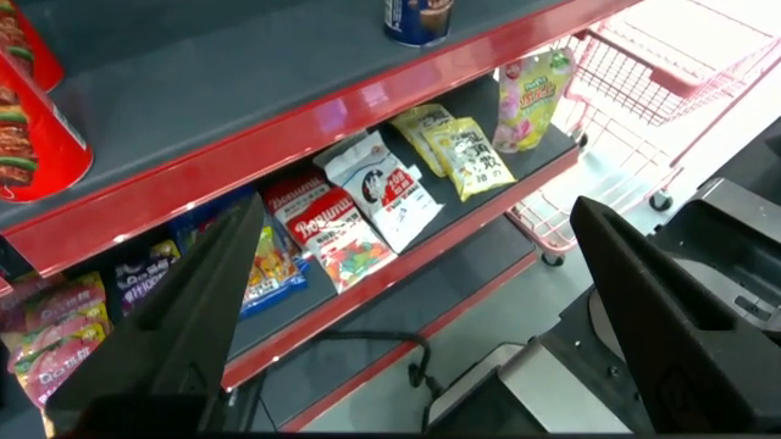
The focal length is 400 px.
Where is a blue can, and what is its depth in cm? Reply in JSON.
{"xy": [427, 28], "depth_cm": 37.2}
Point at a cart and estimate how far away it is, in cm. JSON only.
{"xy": [657, 85], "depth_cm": 75.7}
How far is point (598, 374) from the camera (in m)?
0.336
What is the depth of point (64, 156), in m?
0.266
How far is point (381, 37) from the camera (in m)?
0.390
